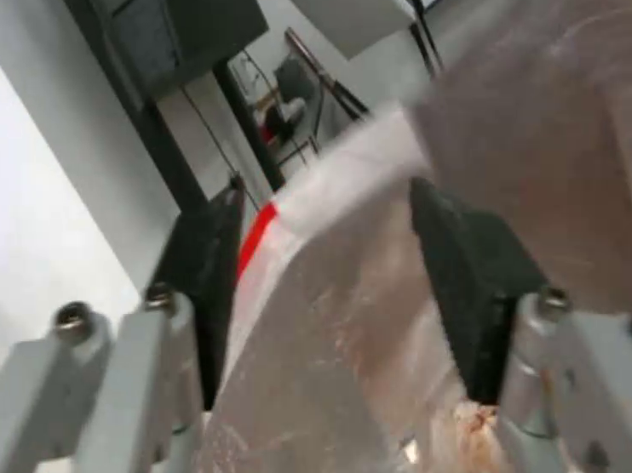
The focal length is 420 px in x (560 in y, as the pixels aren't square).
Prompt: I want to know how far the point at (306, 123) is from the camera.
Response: Around 2.050 metres.

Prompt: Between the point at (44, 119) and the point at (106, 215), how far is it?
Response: Around 0.153 metres.

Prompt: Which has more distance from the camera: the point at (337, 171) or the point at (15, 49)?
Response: The point at (15, 49).

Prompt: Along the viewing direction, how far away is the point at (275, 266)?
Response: Around 0.207 metres.

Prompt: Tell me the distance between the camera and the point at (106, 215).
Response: Around 0.716 metres.

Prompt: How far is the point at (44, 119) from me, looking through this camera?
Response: Around 0.657 metres.

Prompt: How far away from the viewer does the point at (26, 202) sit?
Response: Around 0.686 metres.

